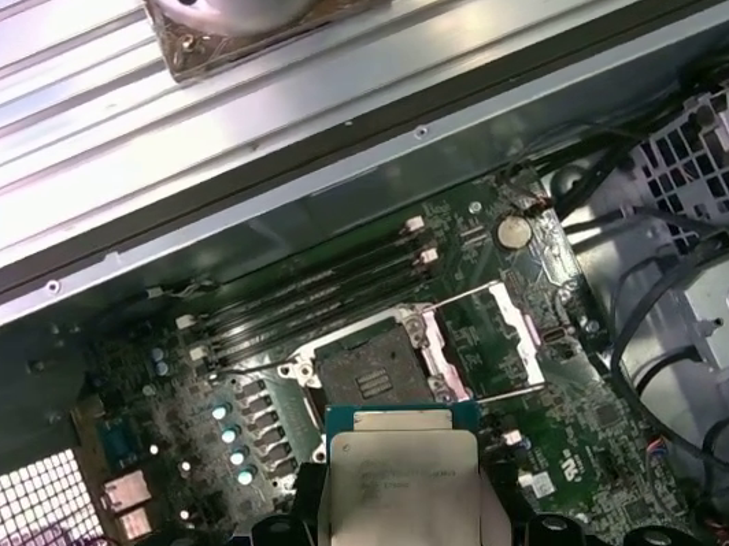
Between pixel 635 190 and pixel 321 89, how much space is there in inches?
8.57

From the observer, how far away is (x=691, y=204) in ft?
0.998

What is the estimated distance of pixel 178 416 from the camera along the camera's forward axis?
33.0 centimetres

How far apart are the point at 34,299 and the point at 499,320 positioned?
0.793 feet

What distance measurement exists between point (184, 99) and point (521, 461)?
0.321 m

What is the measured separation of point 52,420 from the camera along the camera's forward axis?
0.263m

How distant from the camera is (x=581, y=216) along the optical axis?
34.8 centimetres

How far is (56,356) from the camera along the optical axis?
0.269 meters

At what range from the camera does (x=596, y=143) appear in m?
0.349

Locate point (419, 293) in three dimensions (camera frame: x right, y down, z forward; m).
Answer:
(0.034, 0.013, 0.331)

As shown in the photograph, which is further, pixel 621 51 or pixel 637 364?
pixel 637 364

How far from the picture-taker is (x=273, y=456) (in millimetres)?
320

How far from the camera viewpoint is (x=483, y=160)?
30.1cm

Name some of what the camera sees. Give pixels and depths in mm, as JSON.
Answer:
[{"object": "cpu cover", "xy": [492, 337], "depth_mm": 328}]

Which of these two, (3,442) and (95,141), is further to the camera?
(95,141)

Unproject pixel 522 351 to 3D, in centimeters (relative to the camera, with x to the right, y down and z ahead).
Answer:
(8.3, 4.1, 28.2)

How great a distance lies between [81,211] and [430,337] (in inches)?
9.77
